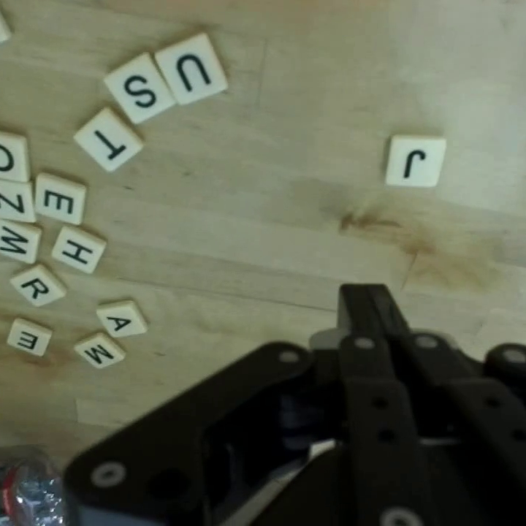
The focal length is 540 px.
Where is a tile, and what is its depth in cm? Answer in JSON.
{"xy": [190, 64], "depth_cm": 17.5}
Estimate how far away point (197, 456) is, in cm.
9.1
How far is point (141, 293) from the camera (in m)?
0.247
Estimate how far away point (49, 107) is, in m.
0.193
